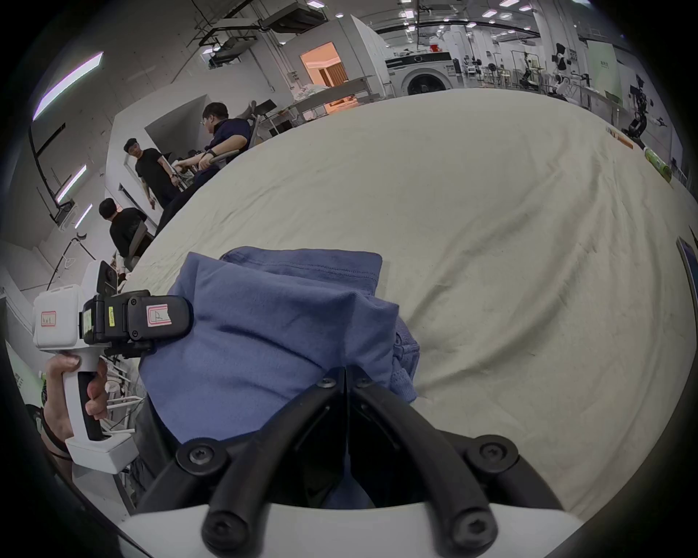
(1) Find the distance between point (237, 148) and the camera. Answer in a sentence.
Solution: The z-distance from the camera to point (237, 148) is 109.0 cm.
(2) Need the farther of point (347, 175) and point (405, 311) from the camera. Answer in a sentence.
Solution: Comparing point (405, 311) and point (347, 175), the more distant object is point (347, 175).
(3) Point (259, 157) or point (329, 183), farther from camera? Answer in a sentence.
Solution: Checking point (259, 157) against point (329, 183), the farther from the camera turns out to be point (259, 157).
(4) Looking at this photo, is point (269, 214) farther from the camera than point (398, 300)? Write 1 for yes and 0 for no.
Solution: 1
